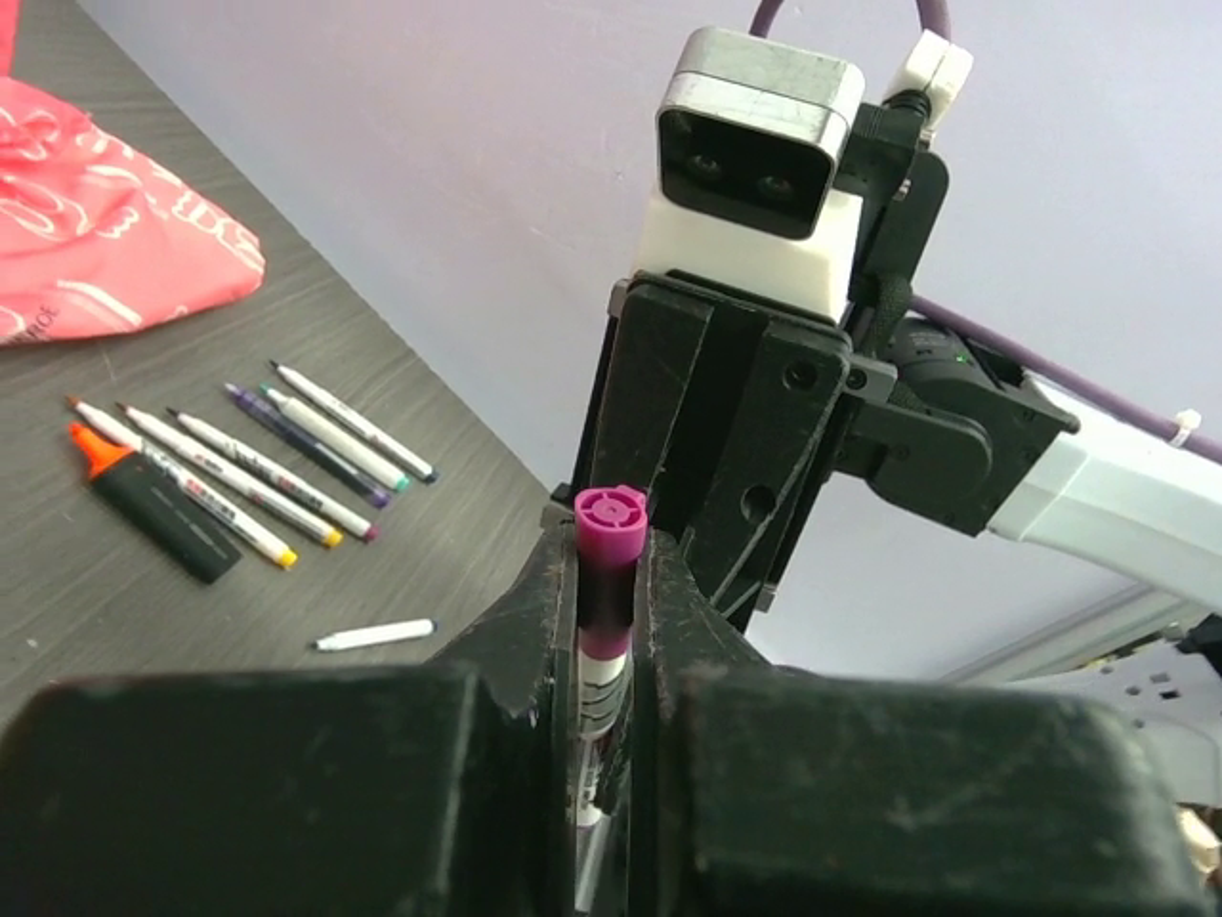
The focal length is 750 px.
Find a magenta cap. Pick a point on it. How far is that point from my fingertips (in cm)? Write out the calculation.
Where the fingertips would meet: pixel (601, 547), depth ≈ 14.9 cm
Magenta cap: pixel (613, 520), depth ≈ 12.7 cm
Ahead = object depth − fingertip depth = 12.7 − 14.9 = -2.2 cm
Right of the fingertips ≈ 0.3 cm
Down from the fingertips ≈ -0.7 cm
Total distance = √(ahead² + right² + down²) = √((-2.2)² + 0.3² + (-0.7)²) = 2.3 cm
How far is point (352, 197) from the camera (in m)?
0.634
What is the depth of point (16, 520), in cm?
32.1
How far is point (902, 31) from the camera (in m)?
0.507
